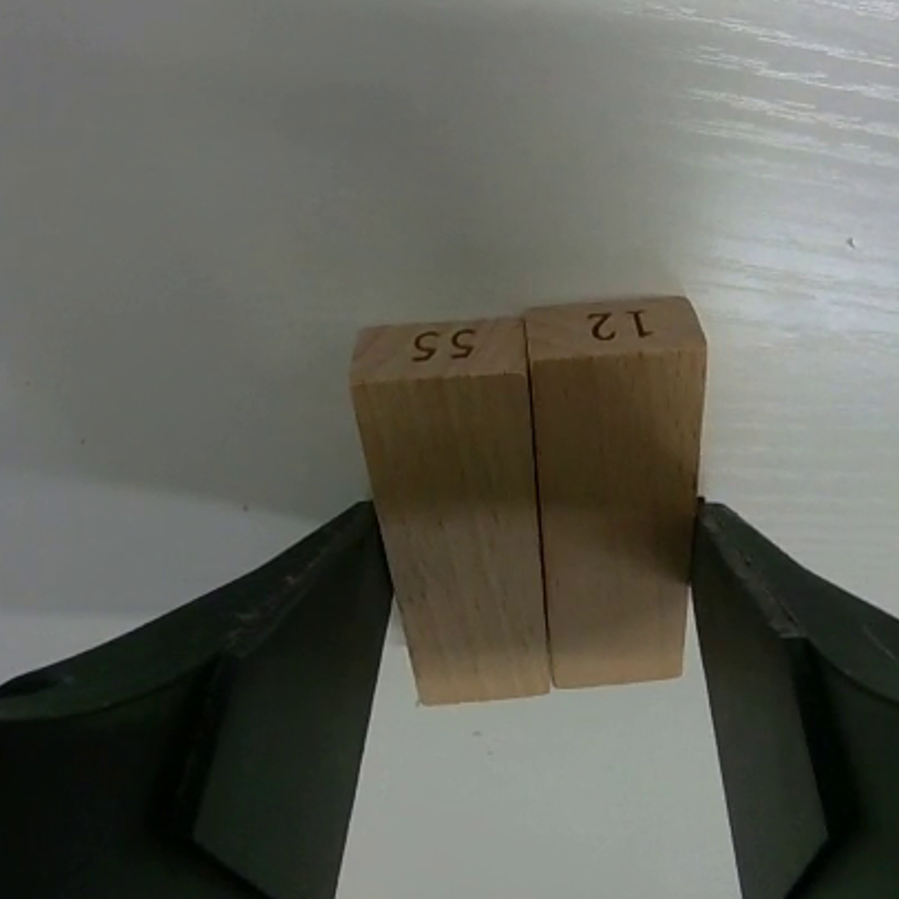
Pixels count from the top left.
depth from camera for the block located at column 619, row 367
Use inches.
4.6 in
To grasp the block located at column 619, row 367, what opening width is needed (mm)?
24 mm
